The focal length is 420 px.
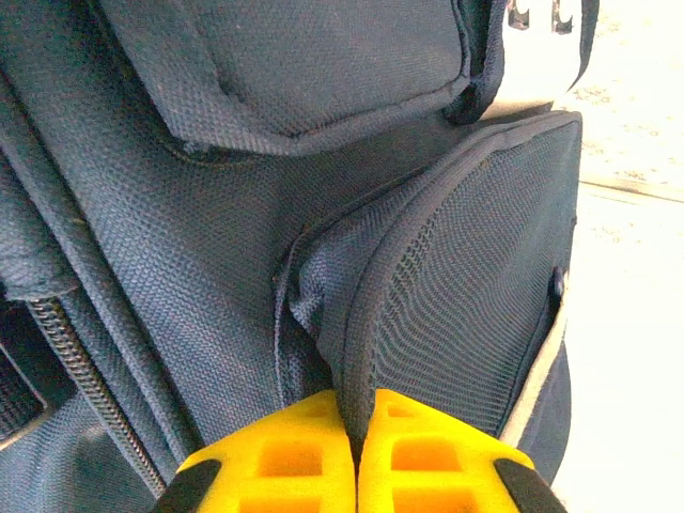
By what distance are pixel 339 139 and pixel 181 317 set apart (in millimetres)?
51

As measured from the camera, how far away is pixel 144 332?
0.090 m

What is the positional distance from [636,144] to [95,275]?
0.711 metres

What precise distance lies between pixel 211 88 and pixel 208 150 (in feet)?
0.045

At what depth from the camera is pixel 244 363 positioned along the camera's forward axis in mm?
95

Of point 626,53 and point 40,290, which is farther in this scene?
point 626,53

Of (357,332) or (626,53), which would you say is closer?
(357,332)

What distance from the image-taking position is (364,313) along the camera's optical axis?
8.1cm

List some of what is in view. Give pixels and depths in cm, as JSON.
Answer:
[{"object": "student bag", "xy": [215, 246], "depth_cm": 8.7}]

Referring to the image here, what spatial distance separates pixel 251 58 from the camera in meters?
0.076

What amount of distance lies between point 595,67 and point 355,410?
1.963 feet

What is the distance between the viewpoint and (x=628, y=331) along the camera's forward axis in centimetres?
60.2

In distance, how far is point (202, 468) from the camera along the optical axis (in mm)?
61

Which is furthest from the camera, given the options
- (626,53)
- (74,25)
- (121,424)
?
(626,53)

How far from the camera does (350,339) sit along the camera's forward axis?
79mm

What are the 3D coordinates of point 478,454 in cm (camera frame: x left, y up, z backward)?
(-2.0, -3.0, -6.3)

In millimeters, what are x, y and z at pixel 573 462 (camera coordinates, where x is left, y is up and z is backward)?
(-307, -279, -564)

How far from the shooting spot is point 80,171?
74 millimetres
